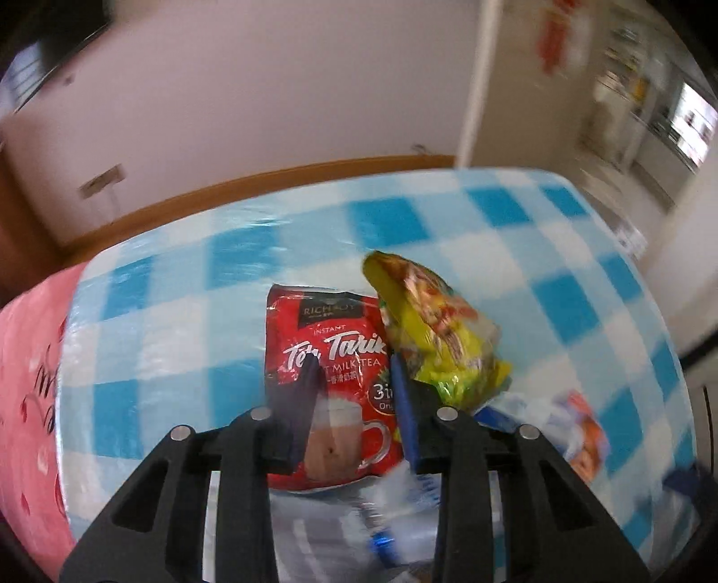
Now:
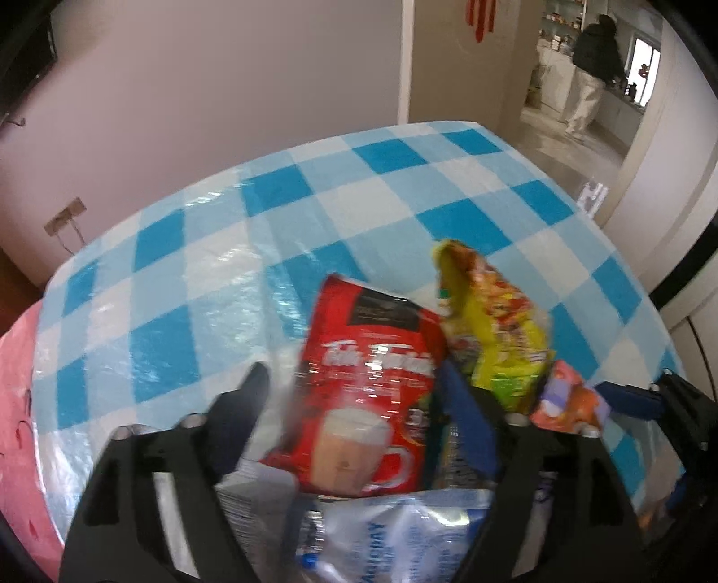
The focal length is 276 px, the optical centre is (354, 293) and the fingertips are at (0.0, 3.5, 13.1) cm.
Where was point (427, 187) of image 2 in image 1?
[536, 250]
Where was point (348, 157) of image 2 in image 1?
[461, 201]
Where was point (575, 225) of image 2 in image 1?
[643, 306]
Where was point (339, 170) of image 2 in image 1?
[456, 215]
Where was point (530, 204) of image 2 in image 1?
[611, 278]
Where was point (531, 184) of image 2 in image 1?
[612, 257]
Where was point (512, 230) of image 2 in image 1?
[599, 307]
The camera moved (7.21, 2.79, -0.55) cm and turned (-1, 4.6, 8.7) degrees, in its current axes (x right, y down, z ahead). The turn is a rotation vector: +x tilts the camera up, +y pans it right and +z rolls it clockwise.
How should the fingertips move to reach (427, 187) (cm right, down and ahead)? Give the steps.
In image 1: (536, 250)
Lens distortion: too large to triangulate
Estimated depth ≈ 21.8 cm
Right of the camera ≈ 6.2 cm
Down from the camera ≈ -9.1 cm
Offset = (right, down, depth) - fingertips = (6.2, -9.1, 21.8) - (0.0, 3.5, 13.1) = (6.2, -12.6, 8.7) cm
Between the fingers? no
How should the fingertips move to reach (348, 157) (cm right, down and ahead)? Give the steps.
In image 1: (461, 201)
Lens distortion: too large to triangulate
Estimated depth ≈ 24.4 cm
Right of the camera ≈ -0.6 cm
Down from the camera ≈ -13.1 cm
Offset = (right, down, depth) - fingertips = (-0.6, -13.1, 24.4) - (0.0, 3.5, 13.1) = (-0.6, -16.6, 11.3) cm
Between the fingers? no
